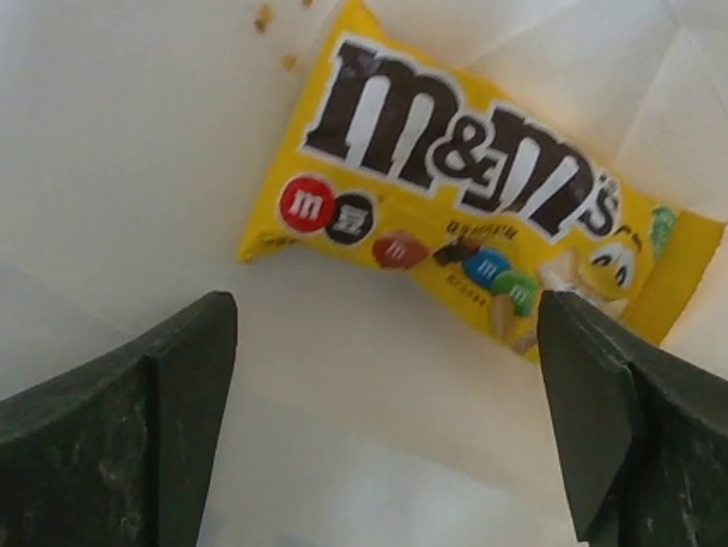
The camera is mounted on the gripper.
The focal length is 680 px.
estimated depth of the point at (392, 79):
15cm.
farther one between the point at (677, 284) and the point at (395, 161):
The point at (677, 284).
more distant: the point at (651, 494) or the point at (113, 320):
The point at (113, 320).
range the point at (392, 79) to the point at (677, 284):
10cm.
sensor-to-point at (158, 219) distance:
15cm.
